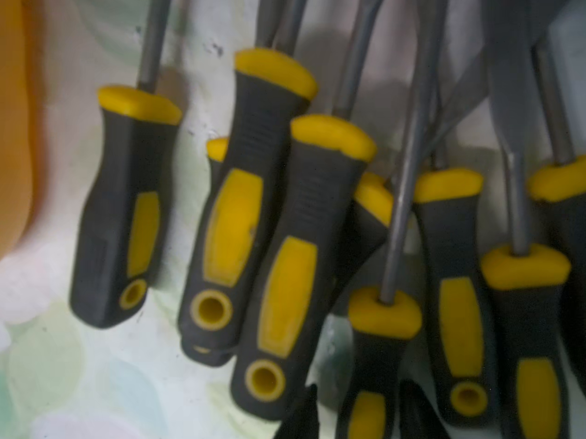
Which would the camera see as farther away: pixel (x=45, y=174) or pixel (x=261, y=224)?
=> pixel (x=45, y=174)
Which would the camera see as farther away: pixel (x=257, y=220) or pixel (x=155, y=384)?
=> pixel (x=155, y=384)
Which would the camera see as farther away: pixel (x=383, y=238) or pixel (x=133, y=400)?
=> pixel (x=133, y=400)
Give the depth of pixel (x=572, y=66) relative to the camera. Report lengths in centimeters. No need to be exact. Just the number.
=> 6
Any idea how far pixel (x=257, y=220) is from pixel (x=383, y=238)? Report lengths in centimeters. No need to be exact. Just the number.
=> 3
